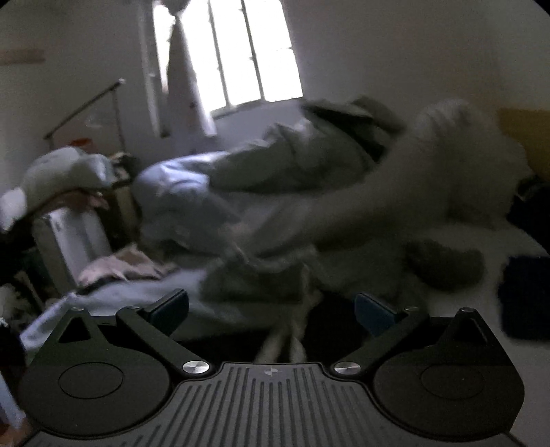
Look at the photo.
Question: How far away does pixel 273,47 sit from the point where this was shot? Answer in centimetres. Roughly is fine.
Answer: 114 cm

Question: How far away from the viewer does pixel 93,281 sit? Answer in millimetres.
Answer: 529 mm

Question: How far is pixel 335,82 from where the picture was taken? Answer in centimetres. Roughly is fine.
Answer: 104 cm

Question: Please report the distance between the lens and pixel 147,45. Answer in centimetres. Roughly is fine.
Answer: 117 cm

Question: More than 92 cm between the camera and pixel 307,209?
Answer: Nope

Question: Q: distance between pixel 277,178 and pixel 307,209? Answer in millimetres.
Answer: 177 mm

